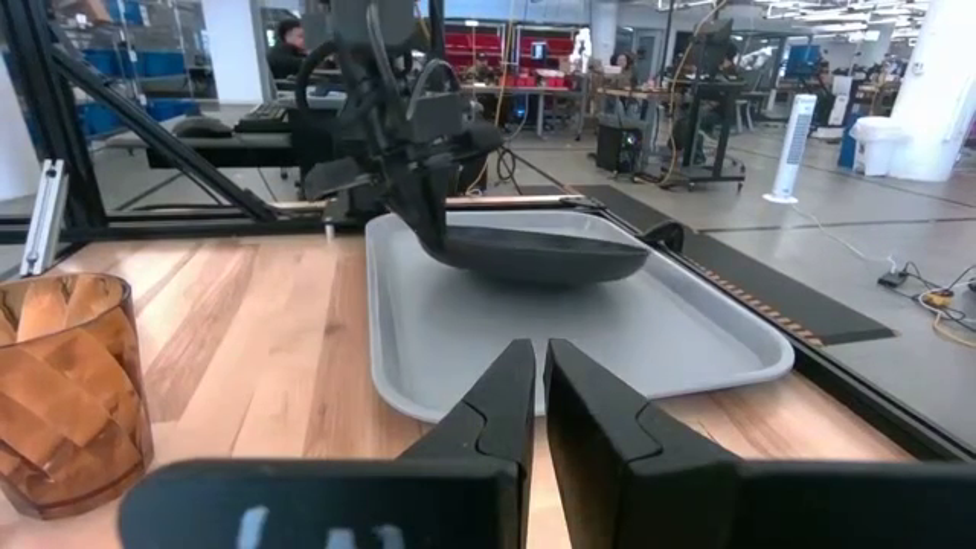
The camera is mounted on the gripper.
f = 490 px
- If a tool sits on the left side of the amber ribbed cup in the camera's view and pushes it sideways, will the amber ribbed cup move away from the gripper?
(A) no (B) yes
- (A) no
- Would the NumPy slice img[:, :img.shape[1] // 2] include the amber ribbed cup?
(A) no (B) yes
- (B) yes
